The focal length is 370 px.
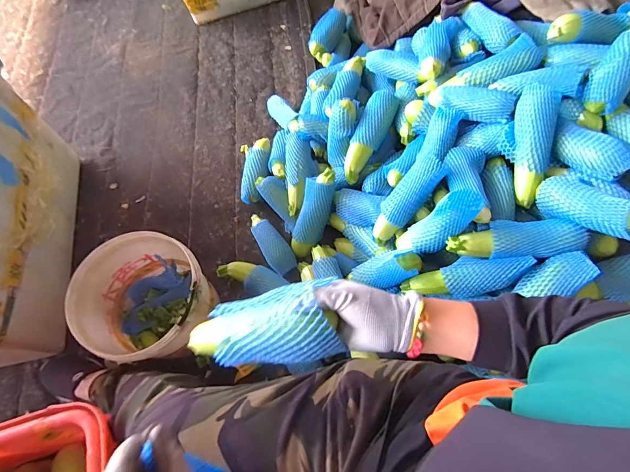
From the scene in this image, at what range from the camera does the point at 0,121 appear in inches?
31.74

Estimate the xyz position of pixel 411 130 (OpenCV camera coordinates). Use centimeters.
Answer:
(24.4, -26.6, 91.6)

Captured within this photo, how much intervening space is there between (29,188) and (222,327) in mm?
702

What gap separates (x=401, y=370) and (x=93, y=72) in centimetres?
144.5

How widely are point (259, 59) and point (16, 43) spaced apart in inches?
35.66

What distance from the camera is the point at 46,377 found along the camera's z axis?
2.992 ft

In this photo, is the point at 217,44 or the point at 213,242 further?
the point at 217,44

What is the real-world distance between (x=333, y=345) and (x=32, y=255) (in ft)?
2.58

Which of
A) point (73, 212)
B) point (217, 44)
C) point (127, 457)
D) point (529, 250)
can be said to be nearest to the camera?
point (127, 457)

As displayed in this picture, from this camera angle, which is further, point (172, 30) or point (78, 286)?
point (172, 30)

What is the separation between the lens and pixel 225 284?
3.242 feet

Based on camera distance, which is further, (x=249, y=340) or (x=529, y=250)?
(x=529, y=250)

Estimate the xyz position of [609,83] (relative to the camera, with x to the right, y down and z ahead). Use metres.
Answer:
(0.563, -0.290, 0.676)

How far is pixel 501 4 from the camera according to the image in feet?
3.09

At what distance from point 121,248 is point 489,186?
0.81 m

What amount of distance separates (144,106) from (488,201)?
112.8 centimetres

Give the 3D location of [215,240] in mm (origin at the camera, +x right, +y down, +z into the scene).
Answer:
(-278, 13, 1052)

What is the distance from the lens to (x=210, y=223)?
1.08 metres

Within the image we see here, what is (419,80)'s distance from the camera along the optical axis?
3.134 ft

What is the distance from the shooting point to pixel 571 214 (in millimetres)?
658

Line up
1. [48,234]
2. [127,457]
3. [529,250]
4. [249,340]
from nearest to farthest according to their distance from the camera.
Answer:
[127,457]
[249,340]
[529,250]
[48,234]

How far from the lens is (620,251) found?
67.5 centimetres

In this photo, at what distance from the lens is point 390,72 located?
1.00 meters
